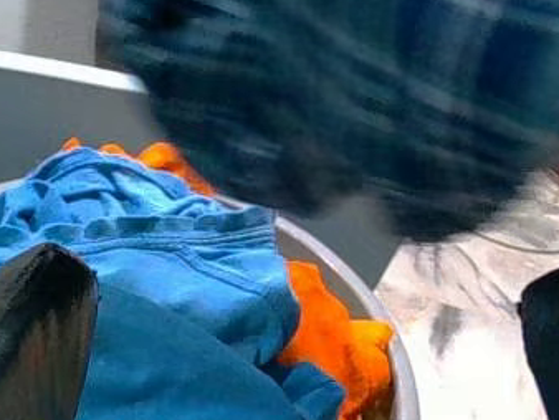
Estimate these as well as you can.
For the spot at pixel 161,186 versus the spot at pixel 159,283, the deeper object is the spot at pixel 161,186.
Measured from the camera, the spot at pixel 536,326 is 102 mm away.
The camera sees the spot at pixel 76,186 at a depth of 356 mm.
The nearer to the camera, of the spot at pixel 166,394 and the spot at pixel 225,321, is the spot at pixel 166,394.
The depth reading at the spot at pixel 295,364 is 305 mm.
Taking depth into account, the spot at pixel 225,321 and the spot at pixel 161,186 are 110 mm apart.
